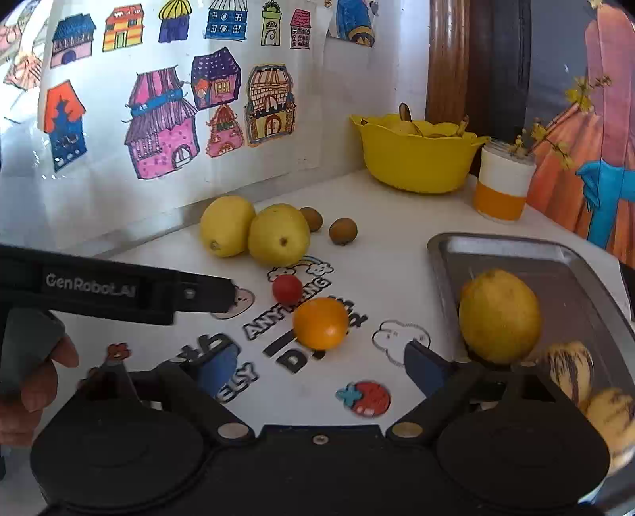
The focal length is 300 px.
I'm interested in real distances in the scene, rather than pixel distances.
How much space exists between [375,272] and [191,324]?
158mm

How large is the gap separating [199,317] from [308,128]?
29.8 centimetres

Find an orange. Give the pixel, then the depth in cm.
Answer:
(321,323), 17.3 cm

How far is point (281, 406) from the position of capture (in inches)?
6.00

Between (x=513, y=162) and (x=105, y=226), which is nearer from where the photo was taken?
(x=105, y=226)

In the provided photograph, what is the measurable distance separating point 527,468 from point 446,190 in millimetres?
415

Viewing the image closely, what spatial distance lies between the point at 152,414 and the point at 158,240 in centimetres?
26.4

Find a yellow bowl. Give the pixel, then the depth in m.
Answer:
(416, 162), 0.356 m

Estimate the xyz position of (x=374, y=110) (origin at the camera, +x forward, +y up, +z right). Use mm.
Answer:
(466, 292, 95)

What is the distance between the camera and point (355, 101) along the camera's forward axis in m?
0.424

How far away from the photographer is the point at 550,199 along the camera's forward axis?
54.3 cm

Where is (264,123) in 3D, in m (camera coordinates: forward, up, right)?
(0.316, 0.179, -0.067)

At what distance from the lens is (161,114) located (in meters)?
0.225

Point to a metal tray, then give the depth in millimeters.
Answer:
[516,248], 274 millimeters

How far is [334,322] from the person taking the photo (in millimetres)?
174

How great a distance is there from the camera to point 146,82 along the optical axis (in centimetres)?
19.6

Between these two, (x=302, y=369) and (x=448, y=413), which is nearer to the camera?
(x=448, y=413)

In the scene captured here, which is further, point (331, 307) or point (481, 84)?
point (481, 84)

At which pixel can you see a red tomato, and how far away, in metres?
[287, 287], 0.211 metres

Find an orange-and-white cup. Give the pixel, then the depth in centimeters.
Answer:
(502, 186), 32.4 centimeters

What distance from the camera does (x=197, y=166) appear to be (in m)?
0.277

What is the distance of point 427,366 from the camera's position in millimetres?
107

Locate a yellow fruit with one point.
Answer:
(499, 315)
